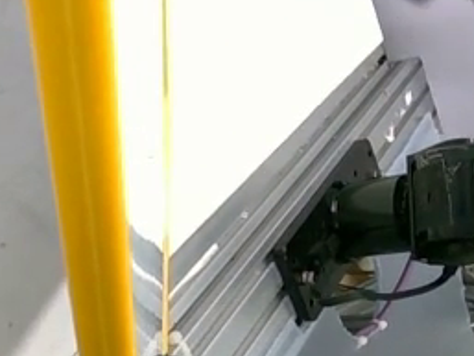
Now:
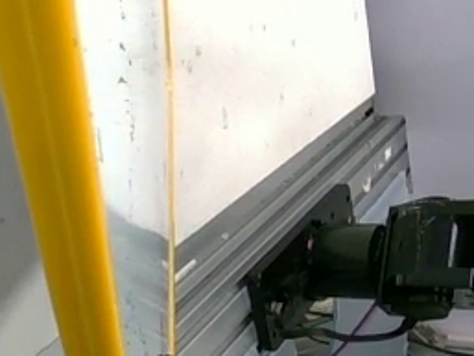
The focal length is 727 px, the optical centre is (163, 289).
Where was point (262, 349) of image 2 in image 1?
[302, 321]
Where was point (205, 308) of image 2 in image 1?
[234, 290]
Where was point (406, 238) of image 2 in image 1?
[434, 189]
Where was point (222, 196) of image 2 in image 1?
[231, 177]
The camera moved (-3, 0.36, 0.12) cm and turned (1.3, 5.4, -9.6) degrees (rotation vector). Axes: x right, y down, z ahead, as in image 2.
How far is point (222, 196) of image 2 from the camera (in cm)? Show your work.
Same point in image 1: (231, 177)
Lens distortion: small
Corrected for the turn = (231, 177) rotated by (-1.3, -5.4, 9.6) degrees = (179, 201)
Shift in x = 179 − 222 = -43 px
Pixels from centre = 179 − 163 = 16 px
Depth = (focal length × move right − pixels from centre × move ahead) / shift = (727 × (-3) − 16 × 0.12) / (-43) = (-2181 − 1.92) / (-43) = -2182.92 / (-43) = 50.8 cm
